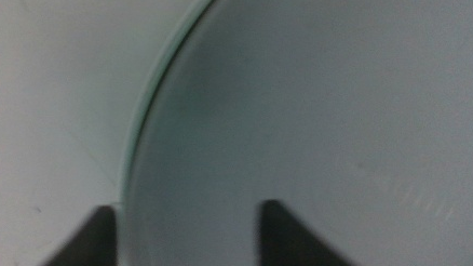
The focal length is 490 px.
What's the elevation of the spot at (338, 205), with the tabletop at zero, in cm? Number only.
0.0
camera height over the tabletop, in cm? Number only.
15.9
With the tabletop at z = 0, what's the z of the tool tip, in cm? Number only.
5.6
